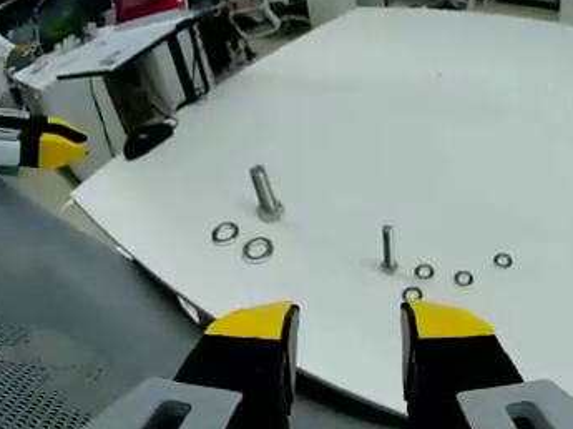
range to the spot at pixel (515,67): 23 in
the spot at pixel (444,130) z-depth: 19 in
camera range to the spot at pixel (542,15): 111 in
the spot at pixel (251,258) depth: 15 in
